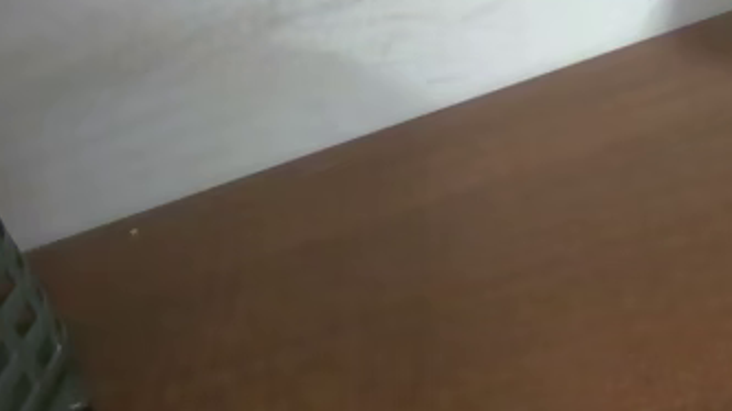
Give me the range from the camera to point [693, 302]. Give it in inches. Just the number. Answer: 12.9
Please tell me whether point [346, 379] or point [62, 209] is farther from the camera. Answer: point [62, 209]
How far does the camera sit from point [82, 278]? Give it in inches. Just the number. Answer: 25.6
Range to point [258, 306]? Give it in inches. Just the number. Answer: 19.3
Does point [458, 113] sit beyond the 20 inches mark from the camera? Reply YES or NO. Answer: YES
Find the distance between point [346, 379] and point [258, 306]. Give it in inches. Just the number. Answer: 4.6
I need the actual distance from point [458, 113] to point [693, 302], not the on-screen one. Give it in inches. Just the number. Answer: 13.0
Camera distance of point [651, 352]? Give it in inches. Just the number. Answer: 12.4
